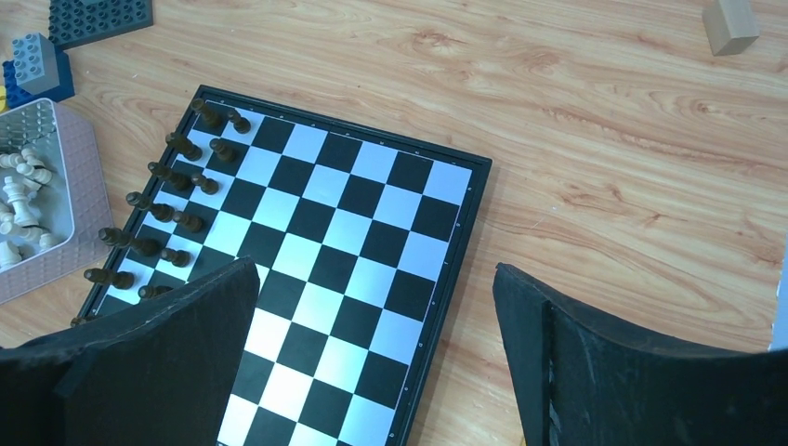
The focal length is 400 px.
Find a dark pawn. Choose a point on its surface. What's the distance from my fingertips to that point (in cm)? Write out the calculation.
Where the fingertips would meet: at (374, 269), depth ≈ 14.9 cm
Dark pawn: at (209, 186), depth ≈ 37.5 cm
Ahead = object depth - fingertip depth = 37.5 - 14.9 = 22.6 cm
Right of the fingertips ≈ -16.5 cm
Down from the fingertips ≈ -5.1 cm
Total distance = sqrt(ahead^2 + right^2 + down^2) = sqrt(22.6^2 + (-16.5)^2 + (-5.1)^2) = 28.4 cm
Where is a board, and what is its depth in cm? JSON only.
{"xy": [343, 203], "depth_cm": 36.6}
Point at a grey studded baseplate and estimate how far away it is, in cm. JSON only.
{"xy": [83, 23], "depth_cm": 48.6}
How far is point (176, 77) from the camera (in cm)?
45.8
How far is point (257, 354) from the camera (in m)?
0.335
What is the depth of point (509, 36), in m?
0.425
